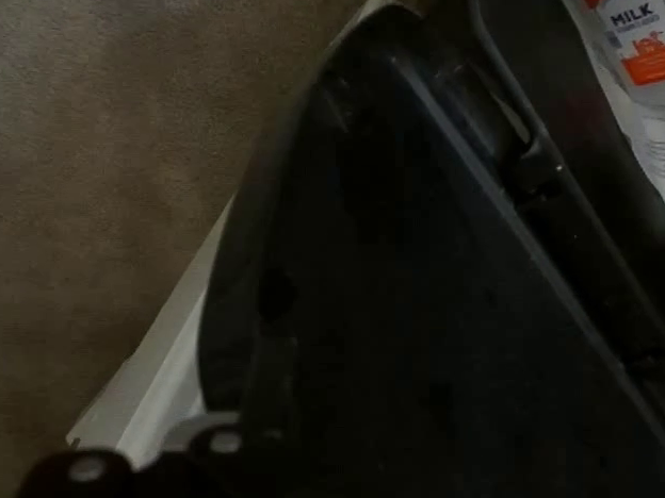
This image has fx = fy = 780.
distance from the milk jug @ <659, 28> to point <181, 30> - 57.9cm.
point <187, 199> depth from viewpoint - 110.5cm.
point <315, 49> / point <136, 194> distance - 33.7cm.
the milk jug @ <659, 28> depth - 61.8cm.
point <136, 194> camera distance - 111.6cm.
range to point <126, 153> - 108.6cm.
depth at point <198, 215> - 111.8cm.
